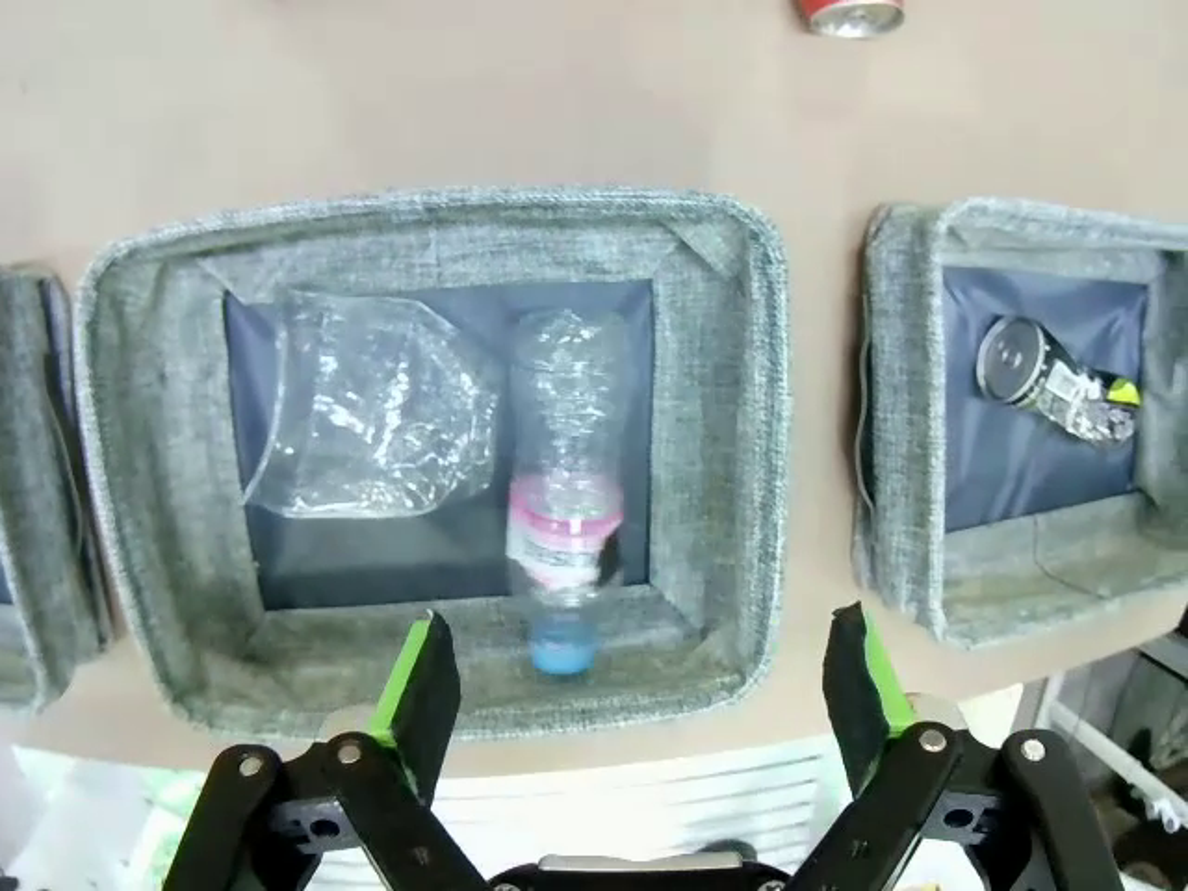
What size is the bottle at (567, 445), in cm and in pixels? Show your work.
Real size ≈ 17.7 cm
Edges: (559, 674), (572, 311)
Size in pixels = √((572 - 559)² + (674 - 311)²) = 363 px
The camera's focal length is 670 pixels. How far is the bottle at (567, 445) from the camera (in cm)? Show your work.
Distance = focal length · real size / size in pixels = 670 · 17.7 / 363 = 32.7 cm
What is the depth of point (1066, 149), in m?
0.331
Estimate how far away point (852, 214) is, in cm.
32.3
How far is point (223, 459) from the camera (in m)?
0.295
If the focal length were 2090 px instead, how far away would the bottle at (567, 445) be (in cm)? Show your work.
Distance = focal length · real size / size in pixels = 2090 · 17.7 / 363 = 101.9 cm
